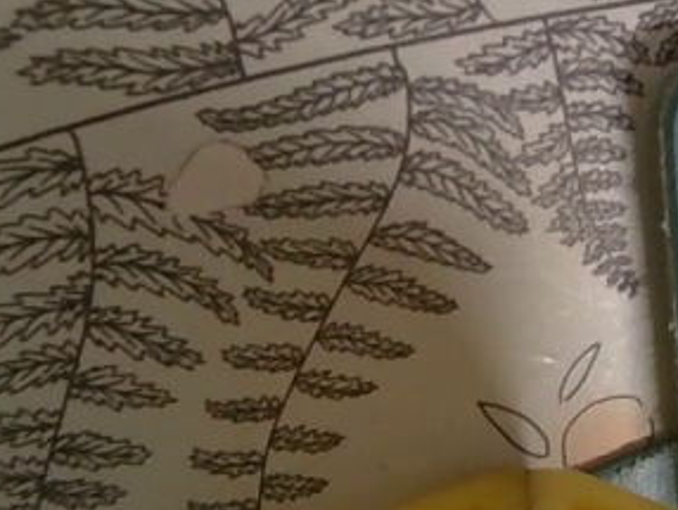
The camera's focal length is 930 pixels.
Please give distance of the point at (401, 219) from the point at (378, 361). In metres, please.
0.014 m.
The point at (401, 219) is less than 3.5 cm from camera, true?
No.
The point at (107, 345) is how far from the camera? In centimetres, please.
8.0 cm.
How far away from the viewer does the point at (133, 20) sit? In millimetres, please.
70 mm.
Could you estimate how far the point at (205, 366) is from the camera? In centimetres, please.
8.3 cm.
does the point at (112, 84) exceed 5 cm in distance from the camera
Yes.
